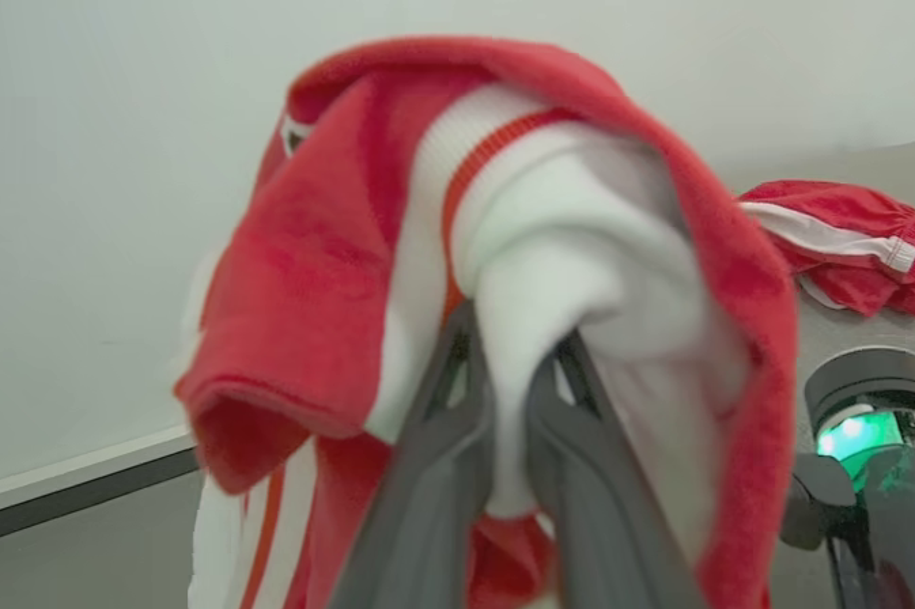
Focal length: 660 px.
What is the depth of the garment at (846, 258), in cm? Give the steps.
Actual size ≈ 10.0 cm
Endpoints: (834, 307), (865, 188)
Size in the image = √((865 - 834)² + (307 - 188)²) = 123 px
Depth = focal length × actual size / size in the image = 660 × 10.0 / 123 = 53.7 cm
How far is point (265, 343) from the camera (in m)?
0.092
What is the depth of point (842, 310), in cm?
55.4
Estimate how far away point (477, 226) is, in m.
0.095
